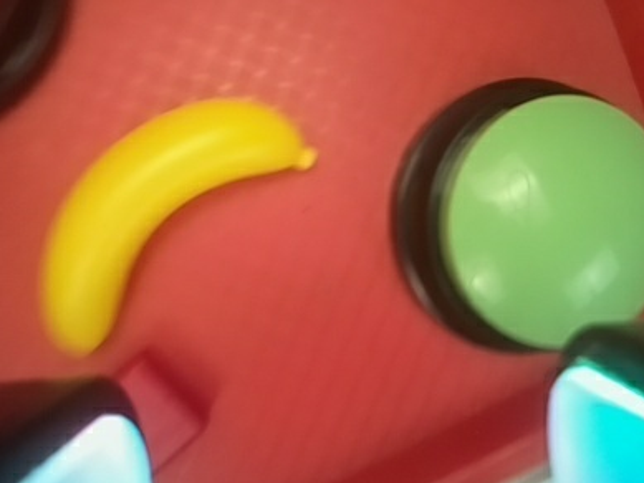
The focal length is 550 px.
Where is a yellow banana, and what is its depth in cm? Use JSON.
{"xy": [202, 146], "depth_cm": 14.6}
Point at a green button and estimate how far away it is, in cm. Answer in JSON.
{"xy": [558, 217], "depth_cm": 14.7}
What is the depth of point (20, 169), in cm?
15.4
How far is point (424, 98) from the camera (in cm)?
17.6
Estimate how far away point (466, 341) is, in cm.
18.1
